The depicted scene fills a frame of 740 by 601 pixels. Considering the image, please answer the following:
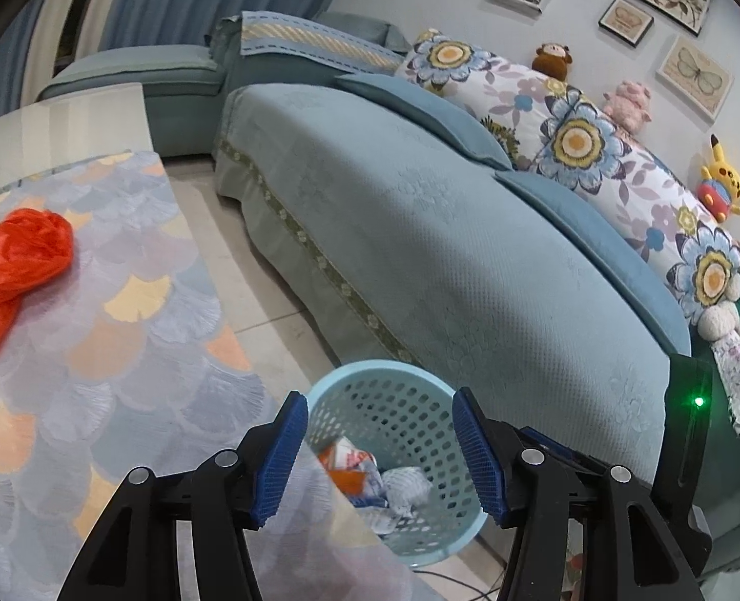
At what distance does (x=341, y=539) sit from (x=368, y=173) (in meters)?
0.49

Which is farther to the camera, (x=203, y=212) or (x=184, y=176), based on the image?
(x=184, y=176)

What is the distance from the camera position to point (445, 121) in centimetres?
73.2

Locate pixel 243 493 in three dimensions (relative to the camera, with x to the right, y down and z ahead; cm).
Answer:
(-3.2, 4.7, 6.4)

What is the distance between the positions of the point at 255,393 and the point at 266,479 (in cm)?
11.5

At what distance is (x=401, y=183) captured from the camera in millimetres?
481

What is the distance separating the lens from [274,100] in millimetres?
649

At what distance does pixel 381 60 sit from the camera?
0.99 meters

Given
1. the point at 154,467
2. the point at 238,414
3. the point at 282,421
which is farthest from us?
the point at 238,414

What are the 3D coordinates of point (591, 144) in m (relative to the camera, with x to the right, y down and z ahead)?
(0.629, -0.466, 0.662)

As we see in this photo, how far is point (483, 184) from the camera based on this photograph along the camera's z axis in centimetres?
60.0

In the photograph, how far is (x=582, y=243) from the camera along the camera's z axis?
0.58m

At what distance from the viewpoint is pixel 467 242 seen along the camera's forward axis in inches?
16.63

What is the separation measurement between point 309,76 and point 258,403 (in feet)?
3.56

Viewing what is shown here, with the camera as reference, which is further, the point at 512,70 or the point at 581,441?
the point at 512,70

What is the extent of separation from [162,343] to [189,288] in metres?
0.05

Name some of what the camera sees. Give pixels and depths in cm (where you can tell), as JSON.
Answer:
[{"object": "crumpled red plastic bag", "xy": [15, 261]}, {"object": "light blue perforated waste basket", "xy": [432, 384], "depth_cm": 42.7}, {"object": "teal sofa", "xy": [458, 245], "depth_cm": 41.9}, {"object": "patterned cloth", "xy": [99, 363]}]

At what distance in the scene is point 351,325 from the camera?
23.53 inches
